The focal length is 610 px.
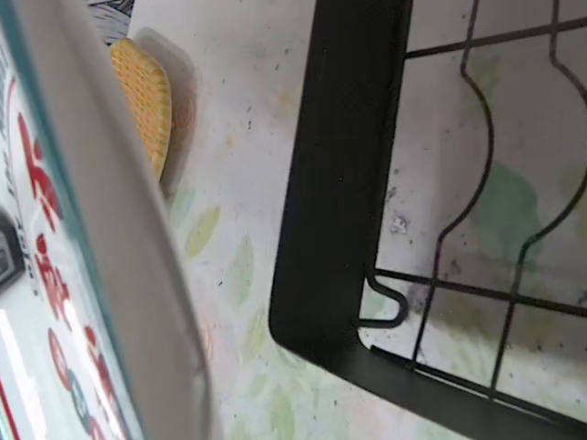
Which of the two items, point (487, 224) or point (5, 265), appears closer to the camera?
point (5, 265)

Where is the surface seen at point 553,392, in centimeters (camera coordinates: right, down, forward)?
(9.2, 5.8, 23.3)

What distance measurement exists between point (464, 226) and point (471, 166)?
0.024m

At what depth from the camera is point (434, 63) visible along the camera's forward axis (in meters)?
0.292

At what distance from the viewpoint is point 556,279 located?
9.27 inches

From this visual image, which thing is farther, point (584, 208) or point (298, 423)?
point (298, 423)

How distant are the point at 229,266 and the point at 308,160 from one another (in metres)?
0.178

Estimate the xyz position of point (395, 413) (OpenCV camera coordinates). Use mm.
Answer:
(45, 84, 289)

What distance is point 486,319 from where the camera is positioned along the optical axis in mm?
257

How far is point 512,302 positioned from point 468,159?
0.060 m

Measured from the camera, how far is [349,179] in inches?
10.37

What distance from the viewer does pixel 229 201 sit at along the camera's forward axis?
1.395 feet

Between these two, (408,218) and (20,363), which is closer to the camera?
(20,363)

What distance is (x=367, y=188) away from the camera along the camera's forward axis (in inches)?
10.55

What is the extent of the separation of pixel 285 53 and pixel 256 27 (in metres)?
0.045

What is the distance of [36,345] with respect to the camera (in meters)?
0.169

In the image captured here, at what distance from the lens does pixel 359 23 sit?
259 millimetres

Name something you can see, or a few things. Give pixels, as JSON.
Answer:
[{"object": "plate", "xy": [48, 210]}]
